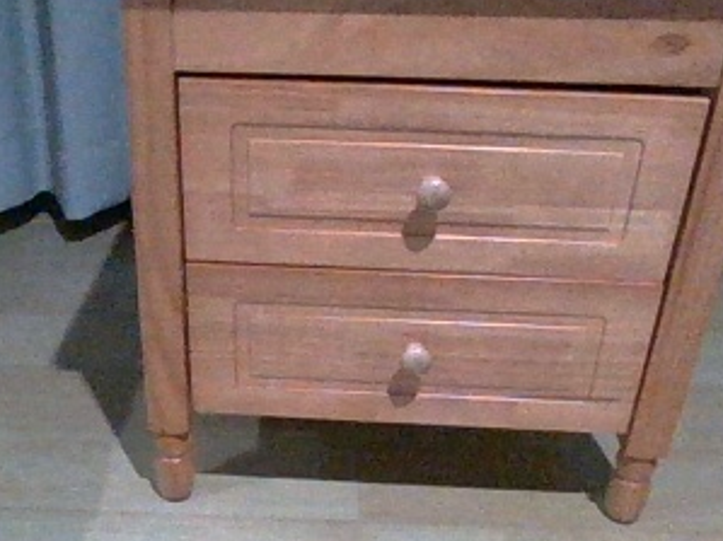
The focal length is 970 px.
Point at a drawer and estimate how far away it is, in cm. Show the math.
Position in the image: (460, 179)
Edges: (181, 169), (686, 189)
Apparent size = sqrt((686 - 181)^2 + (189 - 169)^2) = 505 px
Actual size: about 35.7 cm
Depth = focal length * actual size / apparent size = 970 * 35.7 / 505 = 68.6 cm
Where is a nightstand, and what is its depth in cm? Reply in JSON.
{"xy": [448, 124], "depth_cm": 66.4}
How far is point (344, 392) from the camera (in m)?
0.79
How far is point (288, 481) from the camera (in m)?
0.94
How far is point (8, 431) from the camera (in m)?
1.01
